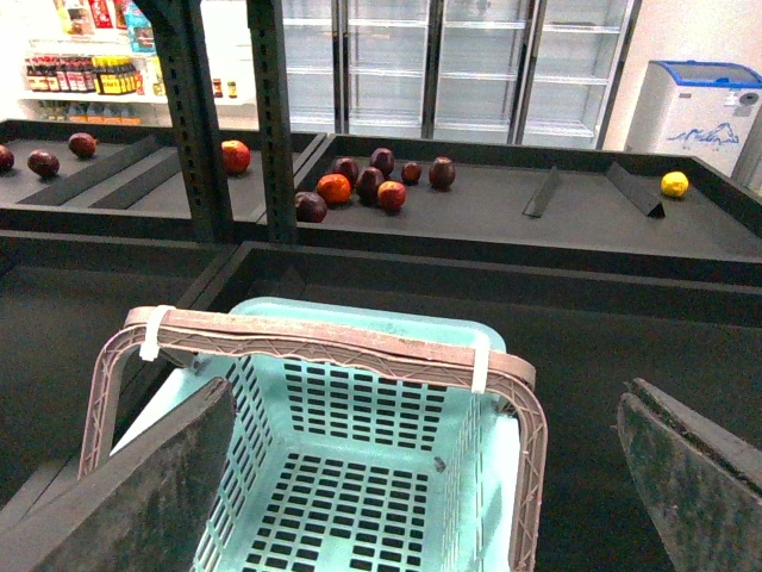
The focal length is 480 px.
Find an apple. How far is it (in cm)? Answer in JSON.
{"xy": [393, 193], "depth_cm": 121.0}
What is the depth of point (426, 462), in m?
0.562
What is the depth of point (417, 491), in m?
0.528
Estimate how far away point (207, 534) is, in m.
0.425
